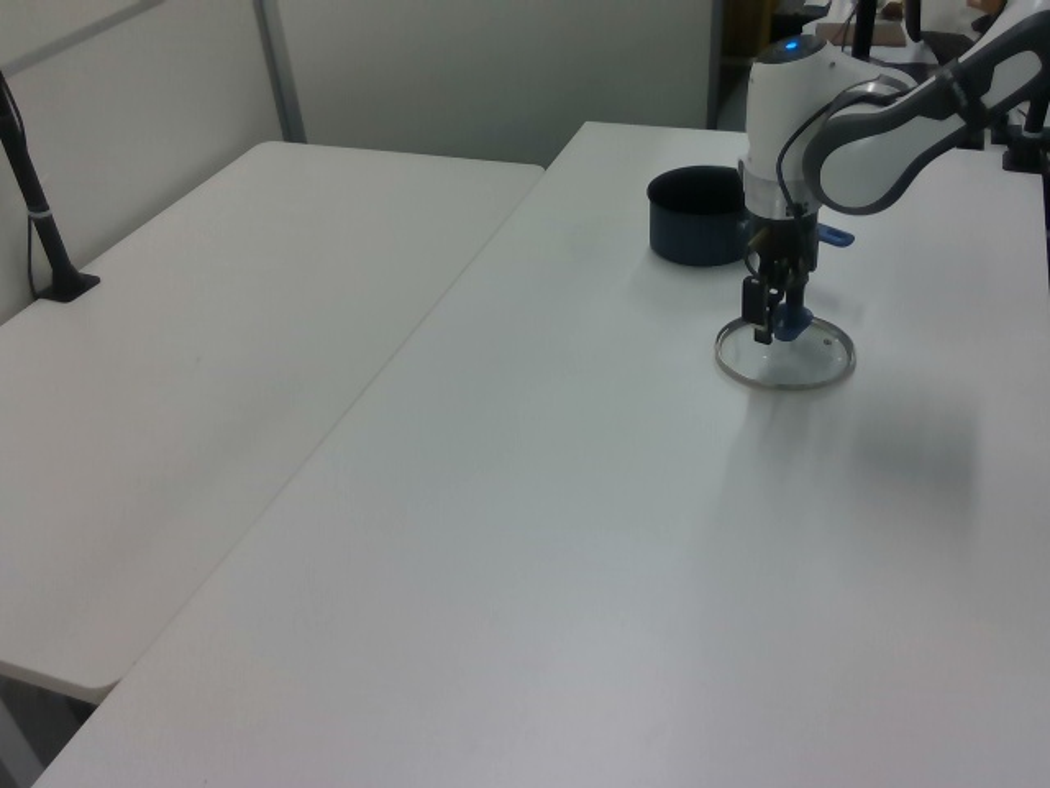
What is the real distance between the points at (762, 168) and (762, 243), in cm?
9.8
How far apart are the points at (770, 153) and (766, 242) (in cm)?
11.1
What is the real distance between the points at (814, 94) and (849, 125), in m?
0.090
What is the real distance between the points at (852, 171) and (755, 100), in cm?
15.0
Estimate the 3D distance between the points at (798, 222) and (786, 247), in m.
0.030
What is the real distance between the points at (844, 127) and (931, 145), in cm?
7.9
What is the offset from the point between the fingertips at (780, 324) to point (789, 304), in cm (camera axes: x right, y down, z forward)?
1.8, -2.6, 2.2
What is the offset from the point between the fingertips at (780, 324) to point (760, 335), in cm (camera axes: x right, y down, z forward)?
-3.4, 1.7, -4.0
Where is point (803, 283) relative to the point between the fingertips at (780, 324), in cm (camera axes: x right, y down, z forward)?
2.8, -5.1, -0.1
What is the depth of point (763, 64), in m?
1.012
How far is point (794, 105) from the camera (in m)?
1.013
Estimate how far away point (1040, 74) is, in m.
0.855
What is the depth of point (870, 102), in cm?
96.2
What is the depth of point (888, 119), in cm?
91.5
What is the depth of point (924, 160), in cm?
92.3
